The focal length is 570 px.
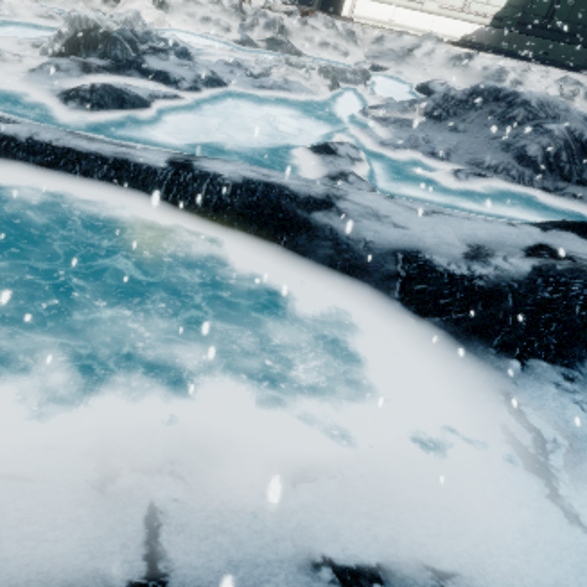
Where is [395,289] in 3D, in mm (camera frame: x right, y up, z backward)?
(1218, 13, -7633)

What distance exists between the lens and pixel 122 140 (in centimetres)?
1053

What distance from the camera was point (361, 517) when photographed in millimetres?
4372

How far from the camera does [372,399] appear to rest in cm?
594

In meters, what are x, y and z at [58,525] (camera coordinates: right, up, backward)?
(-1.57, -1.55, -3.51)

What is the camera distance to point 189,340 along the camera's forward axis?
19.8 ft

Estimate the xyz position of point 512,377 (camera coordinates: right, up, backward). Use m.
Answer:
(2.27, -0.94, -6.61)

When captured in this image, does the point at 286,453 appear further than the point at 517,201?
No

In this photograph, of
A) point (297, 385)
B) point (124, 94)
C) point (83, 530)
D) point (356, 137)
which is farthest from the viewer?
point (356, 137)

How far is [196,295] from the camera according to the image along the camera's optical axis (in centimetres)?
688

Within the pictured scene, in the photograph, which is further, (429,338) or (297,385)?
(429,338)

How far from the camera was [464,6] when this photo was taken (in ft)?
94.4

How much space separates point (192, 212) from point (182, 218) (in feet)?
0.62

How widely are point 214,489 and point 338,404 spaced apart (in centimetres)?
190

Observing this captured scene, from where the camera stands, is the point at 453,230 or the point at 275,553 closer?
the point at 275,553

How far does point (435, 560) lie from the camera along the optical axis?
13.8 ft

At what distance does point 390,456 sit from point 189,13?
22.9m

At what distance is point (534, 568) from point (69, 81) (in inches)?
500

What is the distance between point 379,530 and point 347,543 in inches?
13.3

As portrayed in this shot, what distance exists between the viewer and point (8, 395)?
14.9 ft

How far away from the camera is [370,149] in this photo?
1390 cm

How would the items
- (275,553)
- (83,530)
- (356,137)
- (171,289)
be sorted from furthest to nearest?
(356,137) > (171,289) > (275,553) > (83,530)

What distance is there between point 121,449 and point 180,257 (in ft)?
11.8
